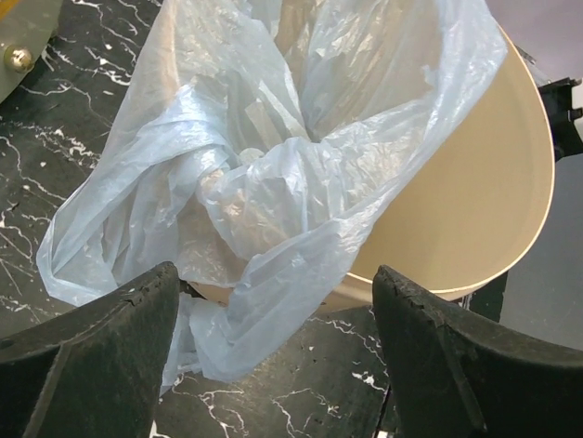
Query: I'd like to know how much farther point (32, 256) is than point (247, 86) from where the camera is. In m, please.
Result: 0.154
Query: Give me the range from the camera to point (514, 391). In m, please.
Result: 0.059
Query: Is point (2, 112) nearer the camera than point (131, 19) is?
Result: Yes.
